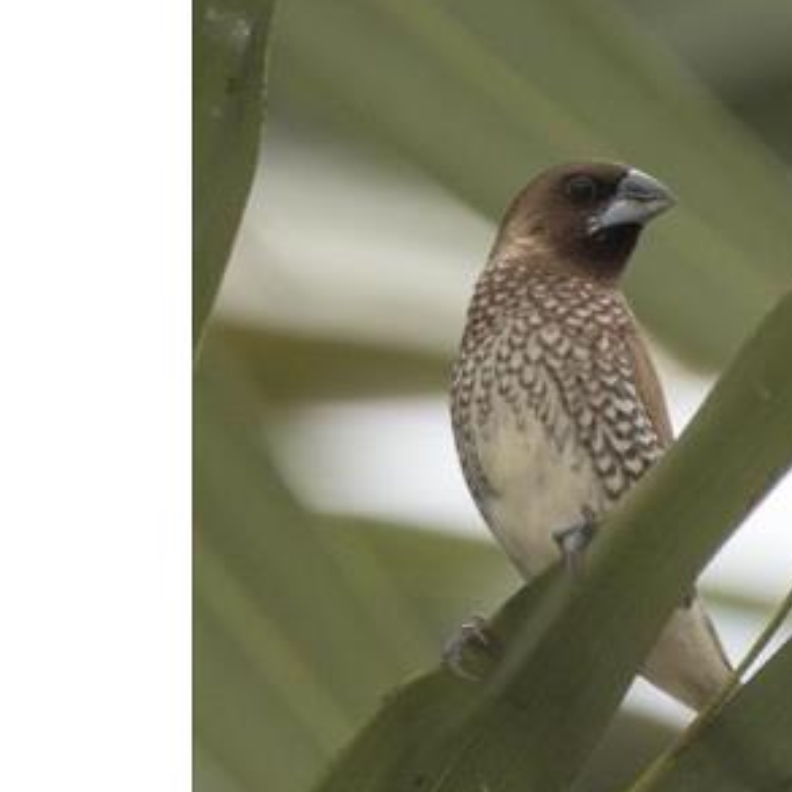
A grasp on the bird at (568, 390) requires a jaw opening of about 4 centimeters.
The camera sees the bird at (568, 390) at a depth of 58 centimeters.
